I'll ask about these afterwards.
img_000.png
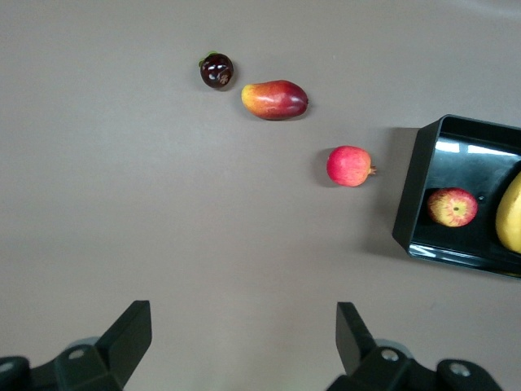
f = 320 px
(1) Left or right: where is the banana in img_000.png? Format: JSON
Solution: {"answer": "right"}
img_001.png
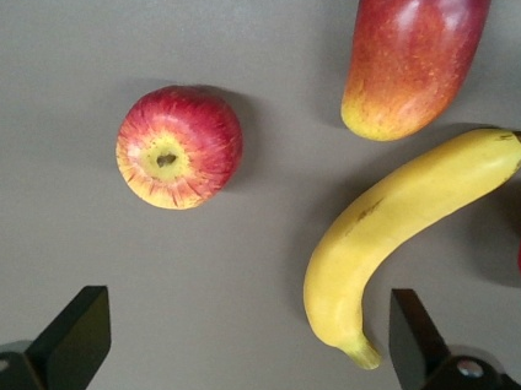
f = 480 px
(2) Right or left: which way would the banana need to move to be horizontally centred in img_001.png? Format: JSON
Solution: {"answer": "left"}
